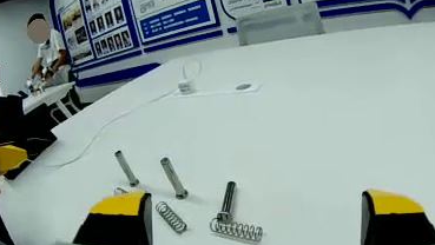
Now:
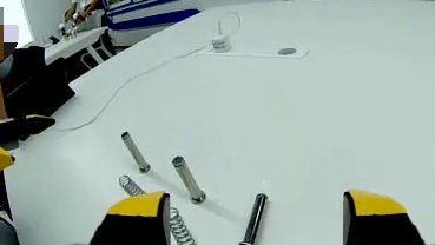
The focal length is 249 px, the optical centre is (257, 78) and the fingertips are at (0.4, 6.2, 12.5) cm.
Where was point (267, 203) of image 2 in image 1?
[236, 188]
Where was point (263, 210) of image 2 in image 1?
[233, 193]
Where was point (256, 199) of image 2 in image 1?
[227, 186]
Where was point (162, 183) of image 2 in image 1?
[150, 189]
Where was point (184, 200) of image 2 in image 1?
[170, 198]
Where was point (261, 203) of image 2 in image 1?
[231, 188]
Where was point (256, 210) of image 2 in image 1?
[228, 193]
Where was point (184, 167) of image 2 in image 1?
[169, 167]
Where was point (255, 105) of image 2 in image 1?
[220, 128]
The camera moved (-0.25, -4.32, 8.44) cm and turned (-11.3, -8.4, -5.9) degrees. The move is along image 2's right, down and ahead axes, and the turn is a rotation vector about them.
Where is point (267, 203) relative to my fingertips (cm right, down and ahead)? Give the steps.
In image 1: (236, 188)
Lens distortion: large, but it mostly cancels out here
Without the rotation = (236, 188) rotated by (11.3, 8.4, 5.9) degrees = (265, 132)
Shift in y = 132 - 203 = -71 px
Pixels from centre = 132 - 78 = 54 px
Depth = (focal length * move down - pixels from centre * move ahead) / shift = (249 * (-4.32) - 54 * 8.44) / (-71) = (-1075.68 - 455.76) / (-71) = -1531.44 / (-71) = 21.6 cm
Right of the camera ≈ 0.9 cm
Down from the camera ≈ 11.9 cm
From the fingertips = (right, down, depth) - fingertips = (0.9, 11.9, 21.6) - (0.4, 6.2, 12.5) = (0.5, 5.7, 9.1) cm
Between the fingers? no
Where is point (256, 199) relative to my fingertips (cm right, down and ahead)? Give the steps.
In image 1: (227, 186)
Lens distortion: large, but it mostly cancels out here
Without the rotation = (227, 186) rotated by (11.3, 8.4, 5.9) degrees = (257, 129)
Shift in y = 129 - 199 = -70 px
Pixels from centre = 129 - 78 = 51 px
Depth = (focal length * move down - pixels from centre * move ahead) / shift = (249 * (-4.32) - 51 * 8.44) / (-70) = (-1075.68 - 430.44) / (-70) = -1506.12 / (-70) = 21.5 cm
Right of the camera ≈ -0.1 cm
Down from the camera ≈ 11.4 cm
From the fingertips = (right, down, depth) - fingertips = (-0.1, 11.4, 21.5) - (0.4, 6.2, 12.5) = (-0.5, 5.2, 9.0) cm
Between the fingers? no
